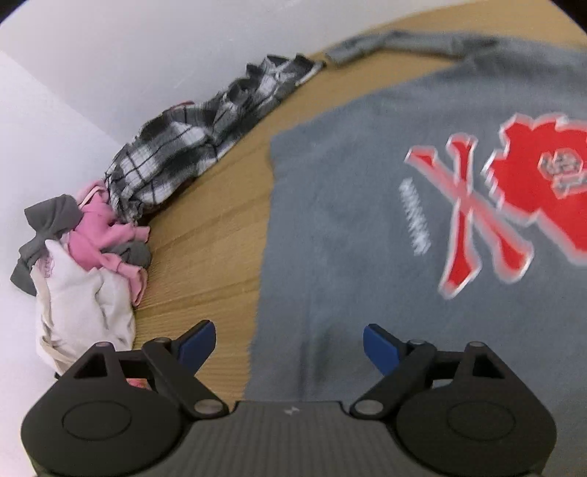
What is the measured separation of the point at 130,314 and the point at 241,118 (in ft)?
1.48

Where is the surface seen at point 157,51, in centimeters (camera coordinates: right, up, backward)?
(-35.2, 54.2, -53.3)

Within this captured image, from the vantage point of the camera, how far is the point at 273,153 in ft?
1.23

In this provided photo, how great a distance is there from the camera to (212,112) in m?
0.59

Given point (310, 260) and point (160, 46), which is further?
point (160, 46)

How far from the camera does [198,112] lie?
573mm

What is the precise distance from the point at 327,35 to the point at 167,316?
2.258 feet

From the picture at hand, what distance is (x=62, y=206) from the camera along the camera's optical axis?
430 mm

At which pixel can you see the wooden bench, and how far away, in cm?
(205,235), 40.5 cm

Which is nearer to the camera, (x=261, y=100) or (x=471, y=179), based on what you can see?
(x=471, y=179)

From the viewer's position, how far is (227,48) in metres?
0.55

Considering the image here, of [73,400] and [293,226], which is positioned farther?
[293,226]

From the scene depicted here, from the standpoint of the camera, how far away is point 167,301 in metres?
0.38

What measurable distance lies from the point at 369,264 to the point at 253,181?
243 millimetres

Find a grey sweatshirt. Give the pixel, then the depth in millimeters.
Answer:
(367, 206), 251 millimeters

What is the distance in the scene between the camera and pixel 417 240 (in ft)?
0.67

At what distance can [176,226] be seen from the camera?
1.586ft

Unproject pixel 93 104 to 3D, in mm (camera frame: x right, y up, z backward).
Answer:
(-643, 488, -639)

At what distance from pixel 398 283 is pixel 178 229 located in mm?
401
